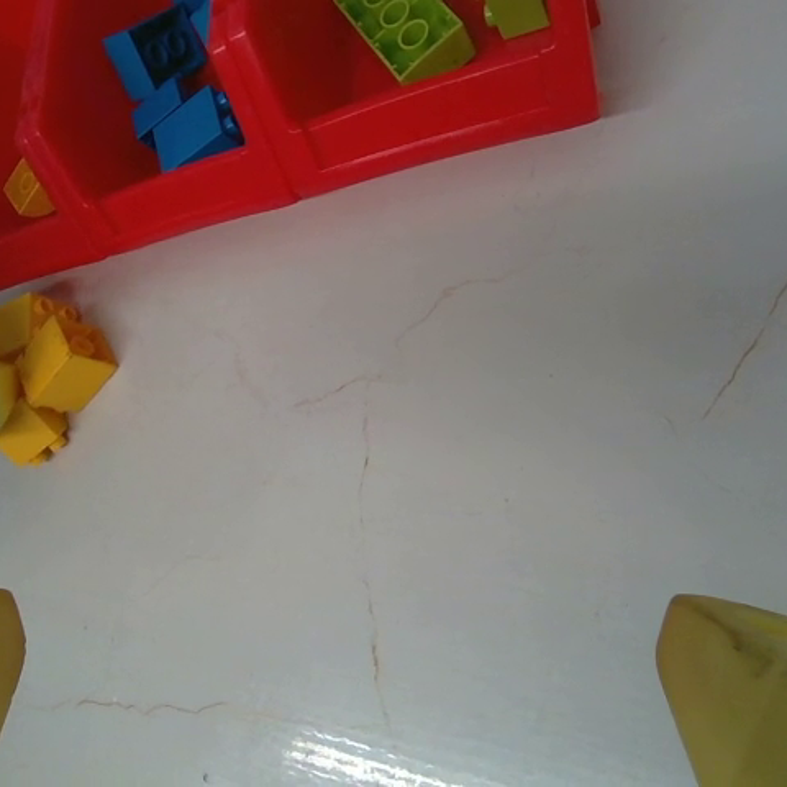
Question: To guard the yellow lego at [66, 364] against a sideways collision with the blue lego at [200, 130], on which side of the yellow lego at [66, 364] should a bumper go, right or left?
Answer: right

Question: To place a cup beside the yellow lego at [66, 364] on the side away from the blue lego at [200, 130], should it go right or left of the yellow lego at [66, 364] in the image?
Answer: left

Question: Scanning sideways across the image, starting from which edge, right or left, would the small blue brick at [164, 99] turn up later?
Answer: right

